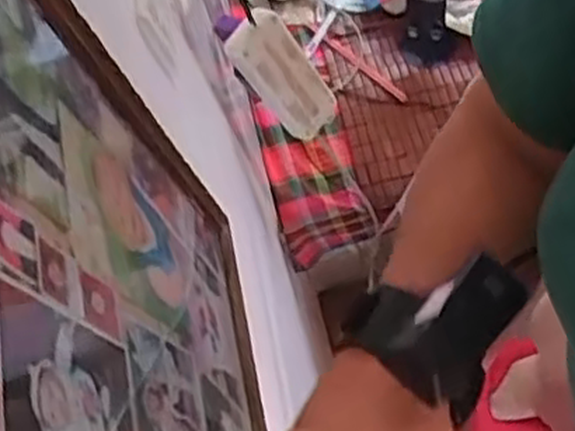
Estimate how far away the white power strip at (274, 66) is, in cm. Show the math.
Edges: (240, 22), (324, 126)
Physical size: about 17.1 cm
Size in the image = sqrt((324 - 240)^2 + (126 - 22)^2) = 134 px
Focal length: about 790 px
Distance = focal length * physical size / size in the image = 790 * 17.1 / 134 = 100.8 cm
